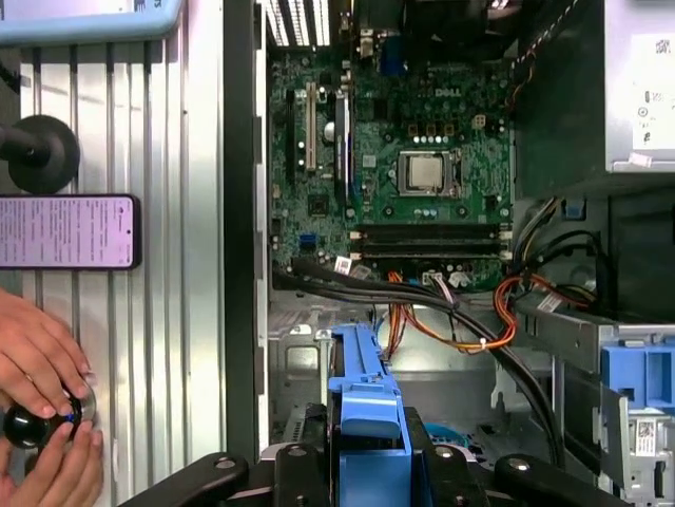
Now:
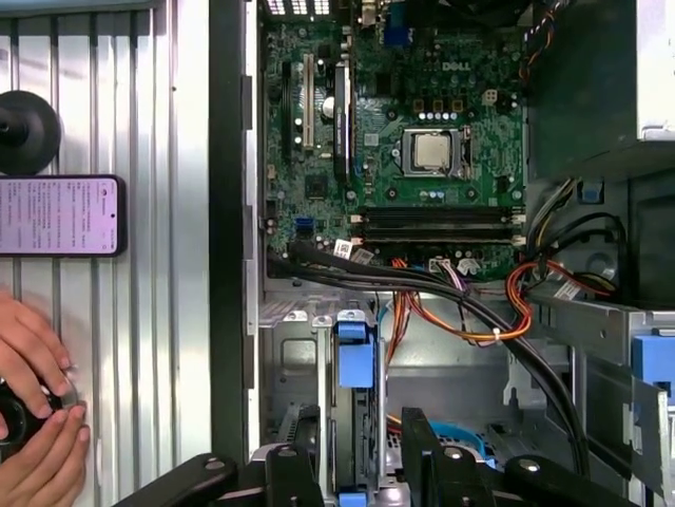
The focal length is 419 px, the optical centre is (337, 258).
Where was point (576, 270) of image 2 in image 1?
[559, 283]
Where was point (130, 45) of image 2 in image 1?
[144, 72]
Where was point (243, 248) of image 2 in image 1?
[254, 270]
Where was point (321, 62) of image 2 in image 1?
[322, 90]
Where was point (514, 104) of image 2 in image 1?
[501, 128]
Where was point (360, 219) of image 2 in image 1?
[359, 235]
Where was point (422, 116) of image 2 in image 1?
[416, 139]
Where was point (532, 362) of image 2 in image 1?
[515, 369]
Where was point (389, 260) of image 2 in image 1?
[386, 273]
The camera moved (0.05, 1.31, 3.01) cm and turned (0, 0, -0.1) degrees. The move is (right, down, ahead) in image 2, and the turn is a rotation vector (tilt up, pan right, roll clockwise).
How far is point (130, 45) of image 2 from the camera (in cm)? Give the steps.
Match in image 1: (144, 72)
Lens distortion: small
Without the rotation = (144, 72) rotated by (0, 0, 0.1) degrees = (144, 72)
Parallax in y = 72 - 45 = 27 px
Pixels from centre = 72 - 258 = -186 px
Depth = (focal length * move down - pixels from centre * move ahead) / parallax = (419 * 1.31 - (-186) * 3.01) / 27 = (548.89 - (-559.86)) / 27 = 1108.75 / 27 = 41.1 cm
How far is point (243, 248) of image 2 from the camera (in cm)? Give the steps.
Match in image 1: (254, 270)
Lens distortion: small
Without the rotation = (254, 270) rotated by (0, 0, 0.1) degrees = (254, 270)
Parallax in y = 270 - 248 = 22 px
Pixels from centre = 270 - 258 = 12 px
Depth = (focal length * move down - pixels from centre * move ahead) / parallax = (419 * 1.31 - 12 * 3.01) / 22 = (548.89 - 36.12) / 22 = 512.77 / 22 = 23.3 cm
